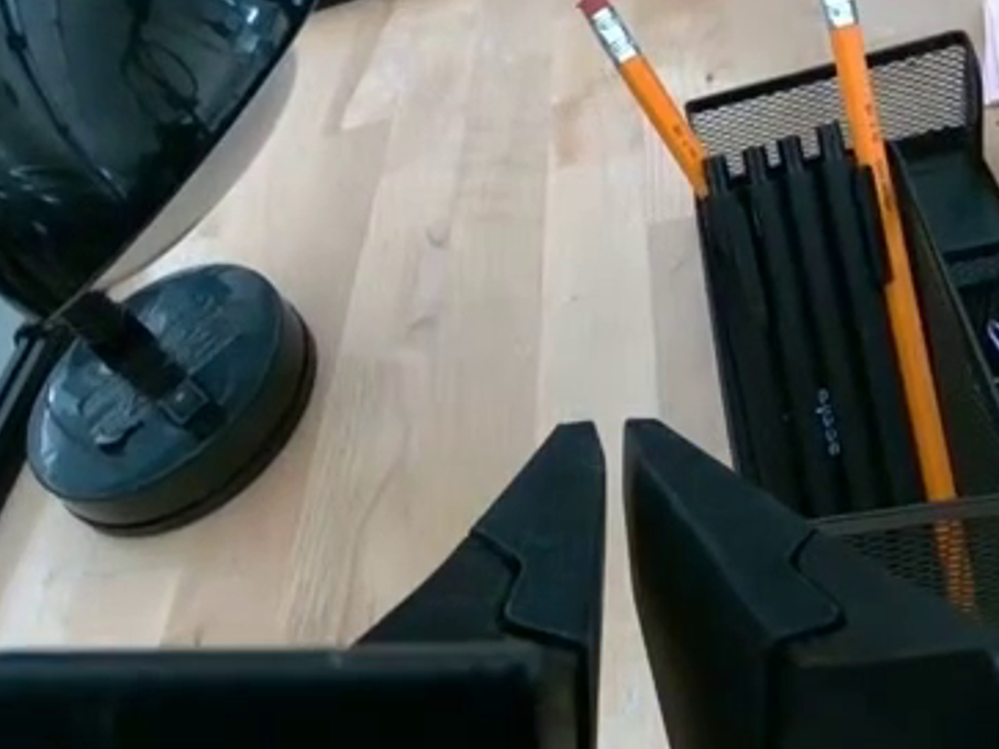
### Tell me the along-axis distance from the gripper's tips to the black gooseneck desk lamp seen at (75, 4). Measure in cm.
Looks like 12.4 centimeters.

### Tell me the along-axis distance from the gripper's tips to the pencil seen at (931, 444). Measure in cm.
Looks like 8.2 centimeters.

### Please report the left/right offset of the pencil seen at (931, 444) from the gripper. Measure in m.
It's 0.084 meters right.

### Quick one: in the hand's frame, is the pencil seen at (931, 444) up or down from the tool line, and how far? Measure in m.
The gripper should go 0.046 meters down.

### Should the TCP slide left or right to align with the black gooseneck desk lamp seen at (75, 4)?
Left!

